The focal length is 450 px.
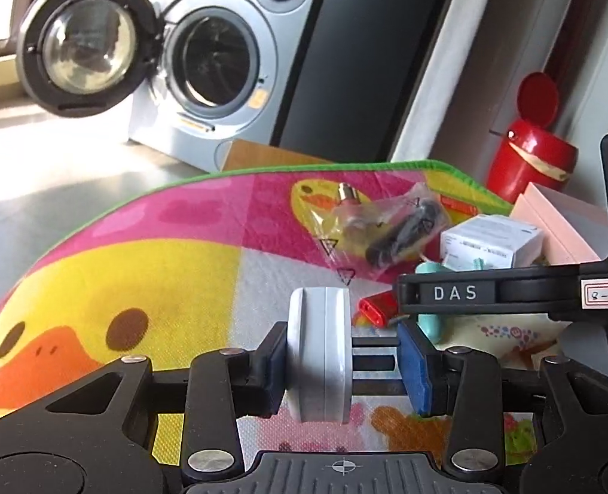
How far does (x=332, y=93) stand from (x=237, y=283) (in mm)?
1160

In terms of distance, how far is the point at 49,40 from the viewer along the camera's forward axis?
115.4 centimetres

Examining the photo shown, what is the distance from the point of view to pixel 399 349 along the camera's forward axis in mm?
136

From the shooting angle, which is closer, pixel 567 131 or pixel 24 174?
pixel 24 174

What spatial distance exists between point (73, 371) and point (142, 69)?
147.7 cm

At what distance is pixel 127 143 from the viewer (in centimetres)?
164.5

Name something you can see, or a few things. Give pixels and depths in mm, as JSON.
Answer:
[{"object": "white round case", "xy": [319, 354], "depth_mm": 130}]

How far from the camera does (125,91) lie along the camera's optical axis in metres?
1.424

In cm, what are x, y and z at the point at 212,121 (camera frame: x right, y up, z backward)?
(-31.7, 42.5, -146.9)

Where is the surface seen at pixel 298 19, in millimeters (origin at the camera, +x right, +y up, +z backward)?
(-26, 680, -1224)

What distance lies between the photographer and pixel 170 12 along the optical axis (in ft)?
4.433

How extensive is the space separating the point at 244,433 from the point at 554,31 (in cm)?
162.9

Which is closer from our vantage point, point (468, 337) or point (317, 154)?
point (468, 337)

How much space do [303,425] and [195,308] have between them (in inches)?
3.40

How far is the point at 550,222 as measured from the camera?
1.172ft

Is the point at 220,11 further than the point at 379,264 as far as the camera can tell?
Yes

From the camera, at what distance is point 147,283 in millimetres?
244

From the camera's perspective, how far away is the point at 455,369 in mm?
103
